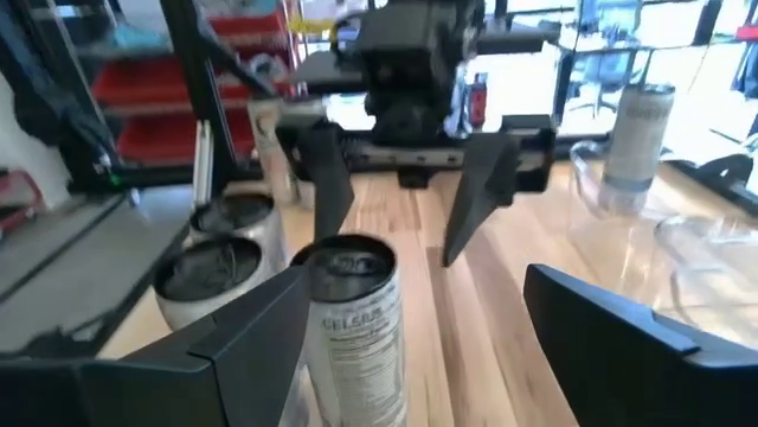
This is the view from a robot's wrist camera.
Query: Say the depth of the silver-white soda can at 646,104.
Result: 42.9 cm
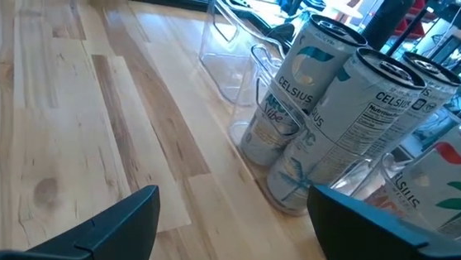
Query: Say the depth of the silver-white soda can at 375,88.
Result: 18.5 cm
